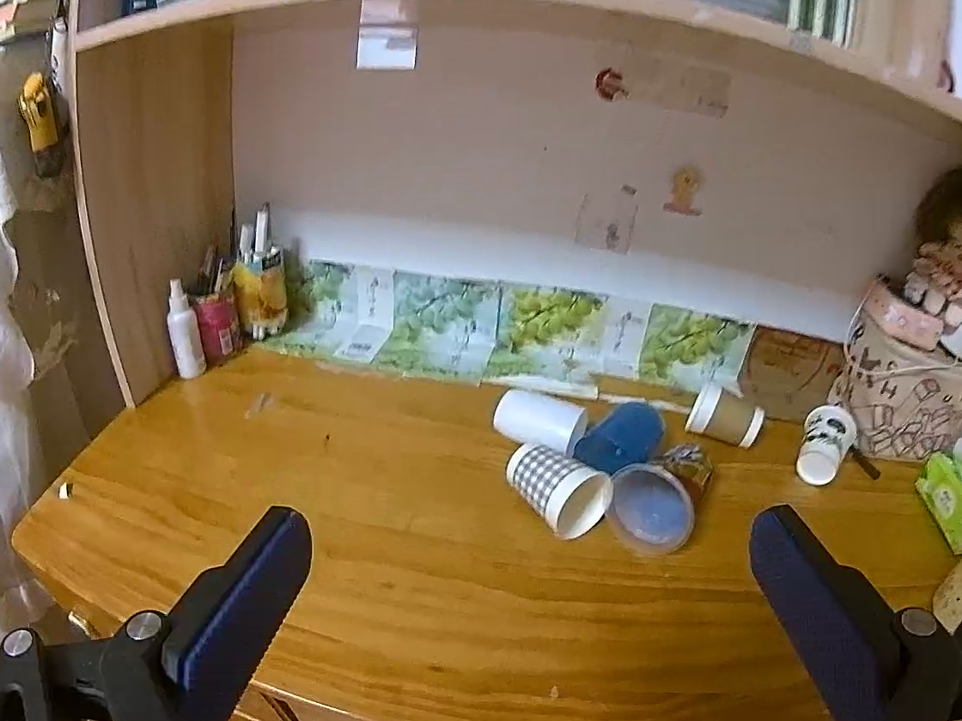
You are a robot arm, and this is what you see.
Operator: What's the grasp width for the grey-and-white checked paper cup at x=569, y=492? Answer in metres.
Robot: 0.058 metres
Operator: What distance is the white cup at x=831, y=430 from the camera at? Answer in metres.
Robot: 0.553 metres
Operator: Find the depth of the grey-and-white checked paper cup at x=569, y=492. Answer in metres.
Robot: 0.437 metres
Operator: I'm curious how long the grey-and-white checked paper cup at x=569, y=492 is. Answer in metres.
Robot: 0.101 metres
